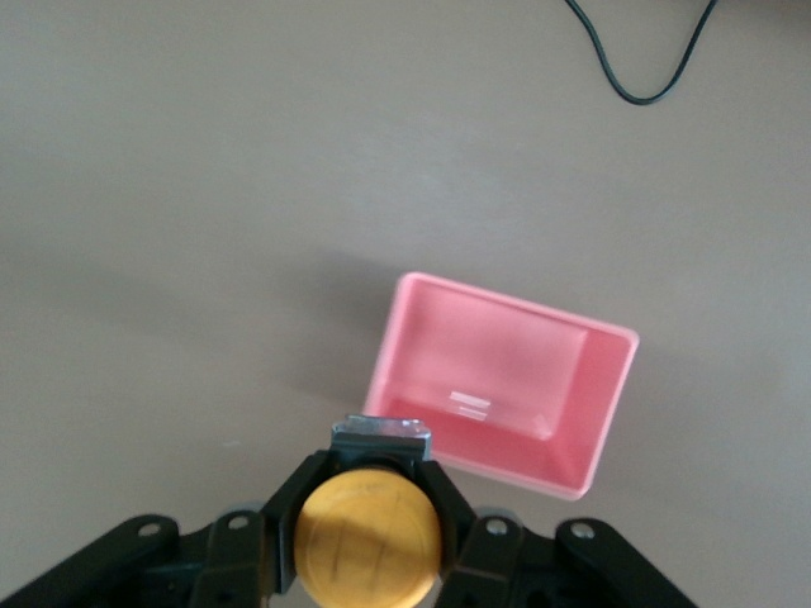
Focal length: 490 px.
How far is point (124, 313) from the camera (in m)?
0.382
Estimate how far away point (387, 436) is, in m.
0.161
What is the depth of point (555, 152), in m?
0.341
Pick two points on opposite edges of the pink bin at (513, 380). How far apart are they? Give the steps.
True span: about 14.4 cm
Edge pixels: (381, 351), (611, 418)
Apparent span = sqrt((611 - 381)^2 + (418 - 351)^2) = 240 px
